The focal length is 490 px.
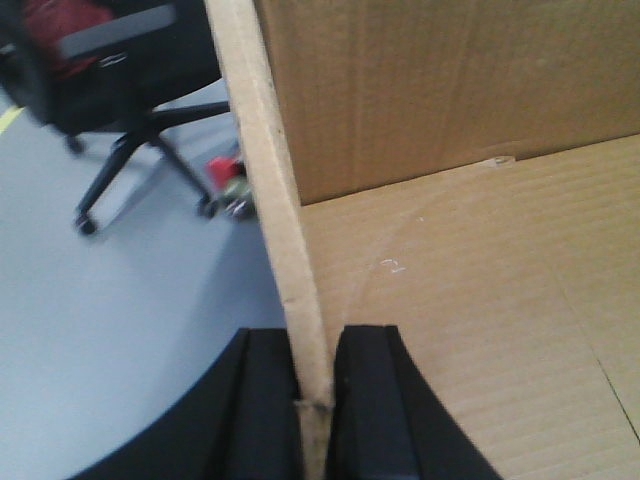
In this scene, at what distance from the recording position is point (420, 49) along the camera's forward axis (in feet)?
0.81

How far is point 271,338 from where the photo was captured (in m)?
0.10

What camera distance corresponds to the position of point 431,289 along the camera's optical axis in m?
0.29

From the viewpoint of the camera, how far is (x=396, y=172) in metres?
0.32

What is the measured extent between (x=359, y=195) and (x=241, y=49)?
22.1 cm

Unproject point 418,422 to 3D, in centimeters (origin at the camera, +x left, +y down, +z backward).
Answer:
(-1.7, 3.2, -7.7)

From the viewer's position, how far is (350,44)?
236 millimetres

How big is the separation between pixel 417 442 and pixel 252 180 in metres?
0.06

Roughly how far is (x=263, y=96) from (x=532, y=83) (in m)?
0.22

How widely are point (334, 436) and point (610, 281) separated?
26.3cm

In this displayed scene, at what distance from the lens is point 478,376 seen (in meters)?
0.27

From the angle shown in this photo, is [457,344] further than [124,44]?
No

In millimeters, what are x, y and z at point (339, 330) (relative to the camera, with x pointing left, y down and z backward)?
(-18, 65, -284)

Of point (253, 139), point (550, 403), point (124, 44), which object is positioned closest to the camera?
point (253, 139)

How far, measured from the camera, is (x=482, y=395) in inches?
10.37

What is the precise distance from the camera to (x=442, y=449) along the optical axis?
71 millimetres

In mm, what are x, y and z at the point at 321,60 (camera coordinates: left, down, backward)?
(-7, -76, -241)

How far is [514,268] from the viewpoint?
0.30 m

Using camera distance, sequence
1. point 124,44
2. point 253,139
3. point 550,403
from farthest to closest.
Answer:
point 124,44 > point 550,403 > point 253,139

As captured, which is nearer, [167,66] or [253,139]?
[253,139]

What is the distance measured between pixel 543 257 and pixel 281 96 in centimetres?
18.5

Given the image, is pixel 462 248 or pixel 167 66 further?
pixel 167 66

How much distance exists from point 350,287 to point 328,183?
65 millimetres
